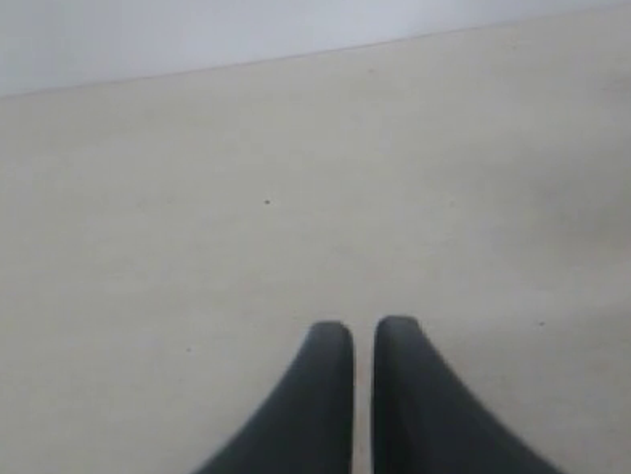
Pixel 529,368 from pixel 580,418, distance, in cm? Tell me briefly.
I'd say 3.4cm.
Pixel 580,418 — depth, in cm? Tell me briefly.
Looks like 33.3cm.
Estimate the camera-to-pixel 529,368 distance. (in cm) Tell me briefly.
The camera is 35.9cm from pixel 529,368.
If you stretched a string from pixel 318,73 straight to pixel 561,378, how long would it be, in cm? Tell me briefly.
Somewhere around 37.5cm.
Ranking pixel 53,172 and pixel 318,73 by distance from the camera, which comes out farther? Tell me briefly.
It's pixel 318,73.
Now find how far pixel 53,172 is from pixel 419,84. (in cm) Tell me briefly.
They're about 27.8cm apart.
